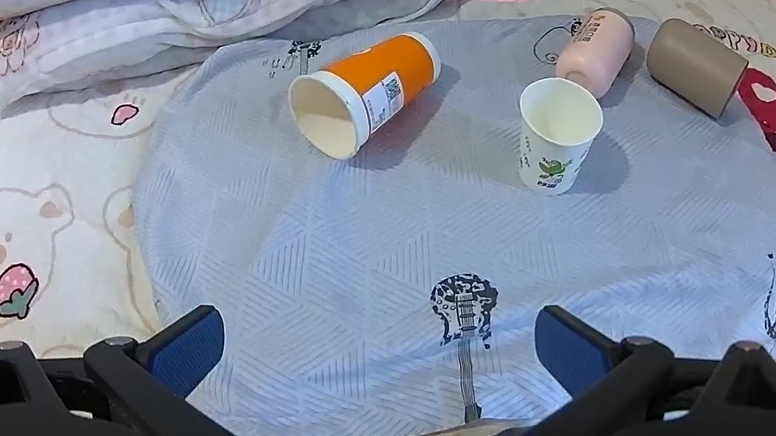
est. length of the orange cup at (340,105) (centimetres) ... 14.7
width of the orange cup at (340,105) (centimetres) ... 6.8
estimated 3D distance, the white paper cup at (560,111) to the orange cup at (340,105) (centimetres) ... 18.3
